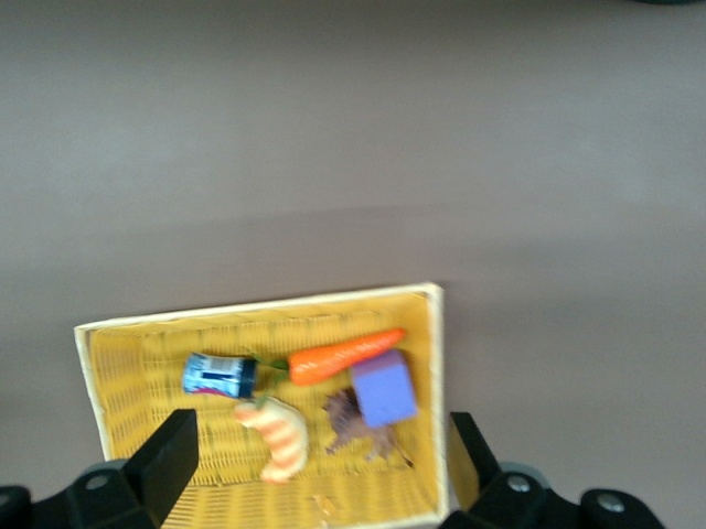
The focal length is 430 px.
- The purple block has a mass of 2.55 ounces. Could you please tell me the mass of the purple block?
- 2.55 ounces
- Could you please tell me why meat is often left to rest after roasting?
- Resting helps the meat keep more of its juices when it is sliced.
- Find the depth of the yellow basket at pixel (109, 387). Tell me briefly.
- 48 cm or so.
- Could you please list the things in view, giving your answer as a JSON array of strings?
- ["yellow basket", "toy carrot", "blue and white cylindrical container", "purple block", "brown toy animal", "curved striped toy", "black gripper fingers", "grey surface"]
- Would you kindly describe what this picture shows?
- A robot gripper is positioned over a yellow basket holding a few small toys and other items on a plain grey surface.
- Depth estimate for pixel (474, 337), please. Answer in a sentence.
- I'd estimate 53 cm.
